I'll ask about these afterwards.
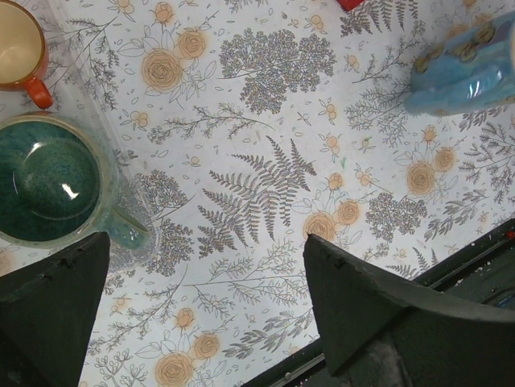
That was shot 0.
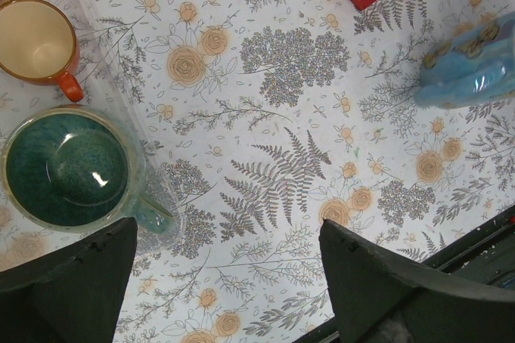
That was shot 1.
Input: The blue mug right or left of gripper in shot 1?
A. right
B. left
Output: A
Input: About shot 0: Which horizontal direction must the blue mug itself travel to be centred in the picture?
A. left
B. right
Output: A
